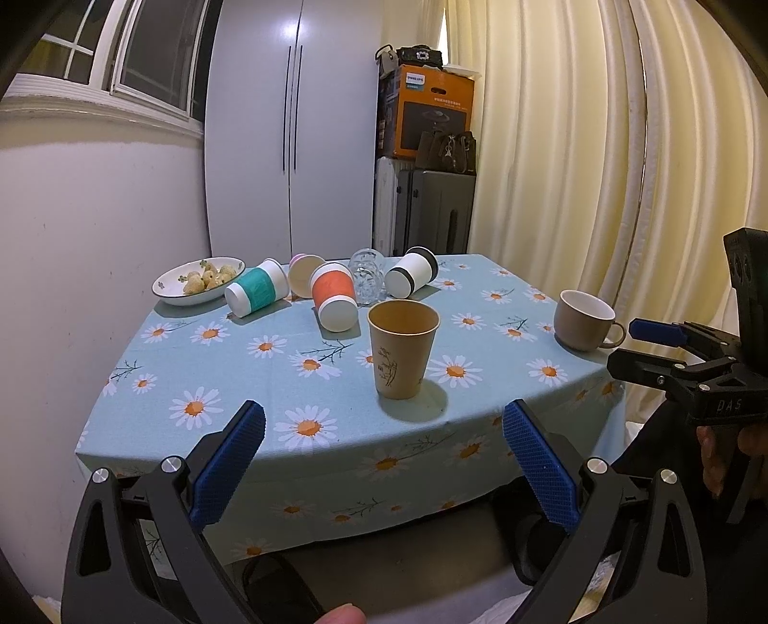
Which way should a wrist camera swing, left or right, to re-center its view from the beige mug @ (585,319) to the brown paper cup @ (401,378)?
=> left
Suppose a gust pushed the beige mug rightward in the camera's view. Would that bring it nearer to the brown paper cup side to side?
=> no
